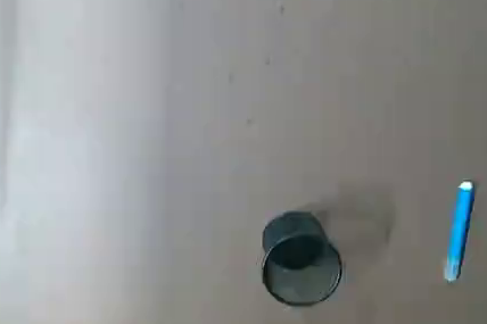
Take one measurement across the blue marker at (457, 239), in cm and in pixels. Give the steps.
Actual size ≈ 14.0 cm
Edges: (450, 281), (468, 180)
Size in the image = sqrt((468 - 450)^2 + (281 - 180)^2) = 103 px
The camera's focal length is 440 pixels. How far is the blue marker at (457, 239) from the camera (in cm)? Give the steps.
Depth = focal length * actual size / size in the image = 440 * 14.0 / 103 = 59.8 cm
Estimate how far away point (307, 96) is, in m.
0.538
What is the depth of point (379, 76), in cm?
52.9
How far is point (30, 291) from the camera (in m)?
0.621
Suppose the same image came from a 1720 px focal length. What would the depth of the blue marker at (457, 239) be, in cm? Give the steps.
Depth = focal length * actual size / size in the image = 1720 * 14.0 / 103 = 233.8 cm
